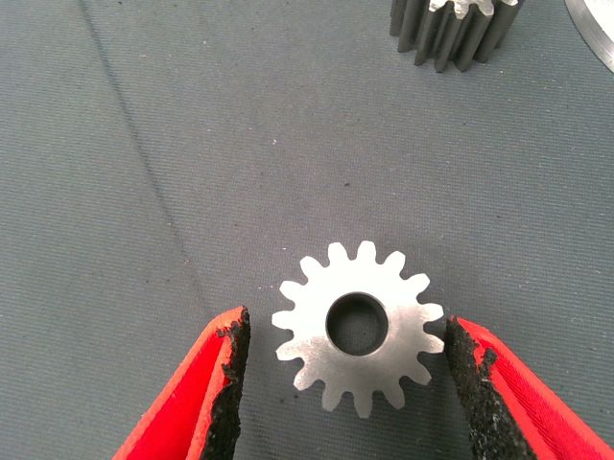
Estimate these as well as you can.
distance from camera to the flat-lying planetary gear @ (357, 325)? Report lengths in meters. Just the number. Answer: 0.112
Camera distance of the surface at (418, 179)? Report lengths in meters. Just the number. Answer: 0.123
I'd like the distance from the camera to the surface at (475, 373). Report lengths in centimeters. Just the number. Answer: 7.6
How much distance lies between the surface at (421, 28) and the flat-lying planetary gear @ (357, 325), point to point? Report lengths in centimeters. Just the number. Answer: 9.9
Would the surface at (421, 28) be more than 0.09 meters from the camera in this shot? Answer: yes
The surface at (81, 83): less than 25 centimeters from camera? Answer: yes
